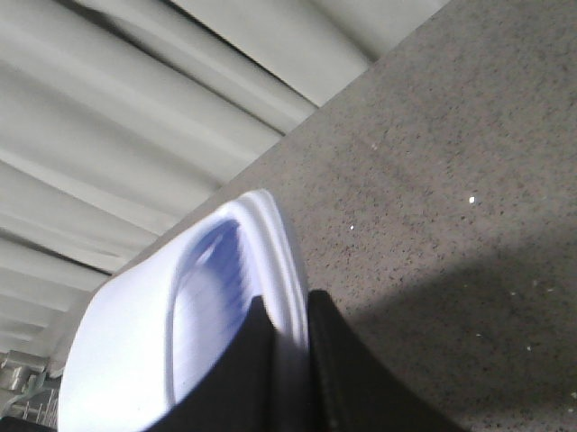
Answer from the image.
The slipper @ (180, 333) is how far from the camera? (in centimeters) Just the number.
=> 16.8
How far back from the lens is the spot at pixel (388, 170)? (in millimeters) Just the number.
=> 451
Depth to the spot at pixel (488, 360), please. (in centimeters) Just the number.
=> 29.5
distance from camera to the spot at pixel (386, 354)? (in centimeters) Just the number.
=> 35.8
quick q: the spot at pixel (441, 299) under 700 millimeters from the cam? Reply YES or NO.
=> YES
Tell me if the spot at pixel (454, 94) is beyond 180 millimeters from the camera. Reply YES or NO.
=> YES
